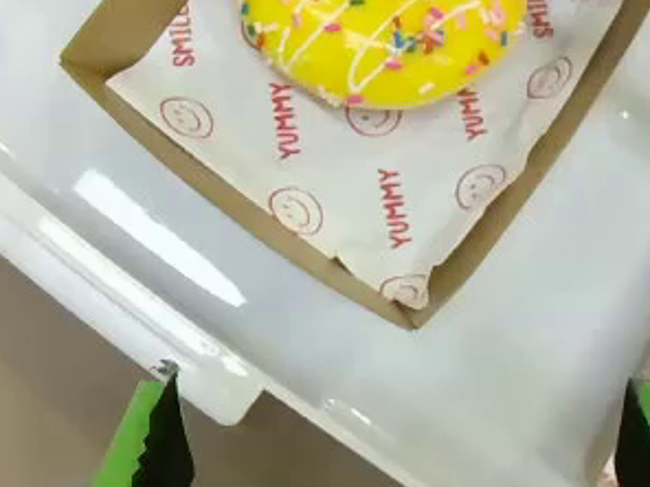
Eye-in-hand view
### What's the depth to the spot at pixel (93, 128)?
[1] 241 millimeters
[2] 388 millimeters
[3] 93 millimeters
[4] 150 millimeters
1

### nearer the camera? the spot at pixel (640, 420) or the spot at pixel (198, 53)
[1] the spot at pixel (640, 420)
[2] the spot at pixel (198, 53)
1

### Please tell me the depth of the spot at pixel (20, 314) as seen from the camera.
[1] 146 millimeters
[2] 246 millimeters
2

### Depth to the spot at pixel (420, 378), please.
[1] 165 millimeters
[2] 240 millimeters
2

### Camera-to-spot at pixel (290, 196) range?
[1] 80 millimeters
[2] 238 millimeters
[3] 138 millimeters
2

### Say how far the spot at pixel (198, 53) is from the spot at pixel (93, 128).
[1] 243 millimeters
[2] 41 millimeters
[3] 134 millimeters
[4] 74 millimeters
2

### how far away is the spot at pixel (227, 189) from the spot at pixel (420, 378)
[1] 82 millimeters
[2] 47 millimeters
1

